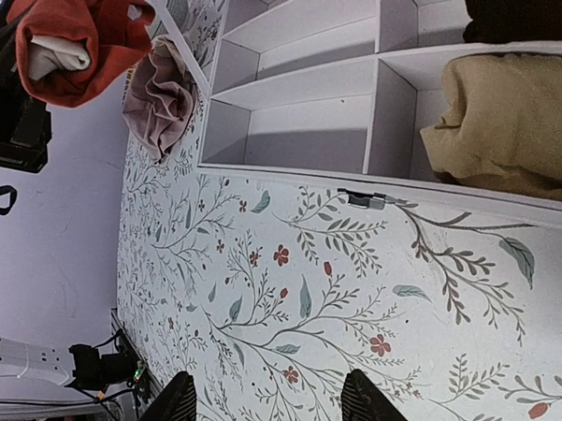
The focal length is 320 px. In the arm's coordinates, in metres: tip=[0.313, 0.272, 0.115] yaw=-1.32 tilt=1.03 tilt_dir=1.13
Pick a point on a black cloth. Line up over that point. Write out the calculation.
Black cloth: pixel (500, 21)
Spot straight below the gripper: (415, 329)
Offset right in the picture ≈ 0.080 m
Offset up in the picture ≈ 0.117 m
Picture right, in the arm's axes = (cos(yaw), sin(yaw)) = (cos(-1.32), sin(-1.32)) = (0.248, -0.969)
Picture up, in the arm's axes = (-sin(yaw), cos(yaw)) = (0.969, 0.248)
Move = offset right × picture right + offset up × picture up = 0.080 × (0.248, -0.969) + 0.117 × (0.969, 0.248) = (0.133, -0.049) m
Target = tip + move = (0.313, 0.272) + (0.133, -0.049) = (0.446, 0.223) m
Length of the move = √(0.133² + (-0.049)²) = 0.142 m
Already lined up (within 0.02 m)? 0.142 ≥ 0.02, so no
